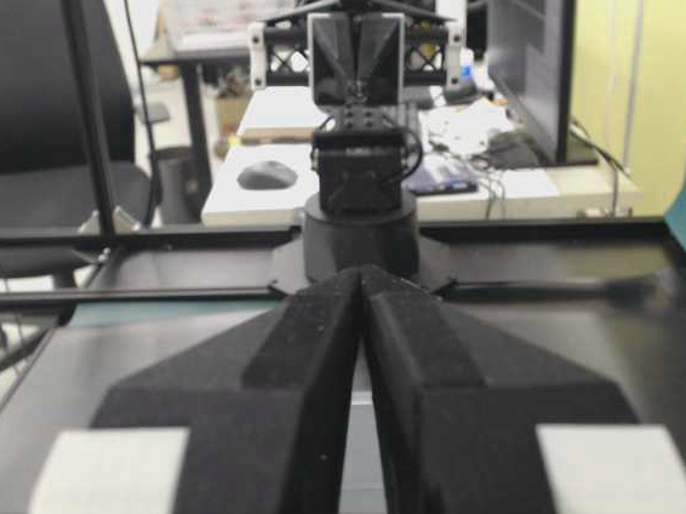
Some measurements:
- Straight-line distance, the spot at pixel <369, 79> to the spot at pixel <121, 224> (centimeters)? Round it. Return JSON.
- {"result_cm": 44}
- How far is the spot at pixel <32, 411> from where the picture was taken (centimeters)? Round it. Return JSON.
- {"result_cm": 58}
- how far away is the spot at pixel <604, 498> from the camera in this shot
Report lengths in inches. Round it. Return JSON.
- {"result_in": 3}
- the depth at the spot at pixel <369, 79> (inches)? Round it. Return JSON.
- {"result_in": 21}
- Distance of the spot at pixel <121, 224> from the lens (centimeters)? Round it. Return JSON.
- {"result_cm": 86}
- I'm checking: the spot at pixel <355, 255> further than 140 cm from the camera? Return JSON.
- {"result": false}
